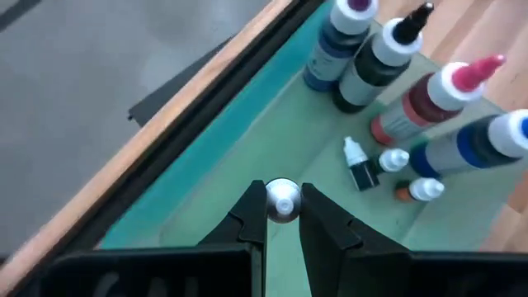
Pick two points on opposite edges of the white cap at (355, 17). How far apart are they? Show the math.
Actual span ≈ 2.8 cm
Edges: (330, 17), (374, 17)
Apparent span = 374 - 330 = 44 px
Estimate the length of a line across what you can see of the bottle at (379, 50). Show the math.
Actual span ≈ 3.4 cm
Edges: (368, 39), (402, 73)
Apparent span = √((402 - 368)² + (73 - 39)²) = 48 px
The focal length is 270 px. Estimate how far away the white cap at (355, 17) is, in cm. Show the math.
Depth = focal length · actual span / apparent span = 270 · 2.8 / 44 = 17.2 cm
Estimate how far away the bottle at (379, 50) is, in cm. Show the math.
Depth = focal length · actual span / apparent span = 270 · 3.4 / 48 = 19.1 cm
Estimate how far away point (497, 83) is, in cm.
27.8
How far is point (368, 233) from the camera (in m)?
0.065
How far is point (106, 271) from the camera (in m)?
0.035
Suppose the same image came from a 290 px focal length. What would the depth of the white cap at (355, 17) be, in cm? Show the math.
Depth = focal length · actual span / apparent span = 290 · 2.8 / 44 = 18.5 cm
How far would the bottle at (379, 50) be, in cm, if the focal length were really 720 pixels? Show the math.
Depth = focal length · actual span / apparent span = 720 · 3.4 / 48 = 51.0 cm
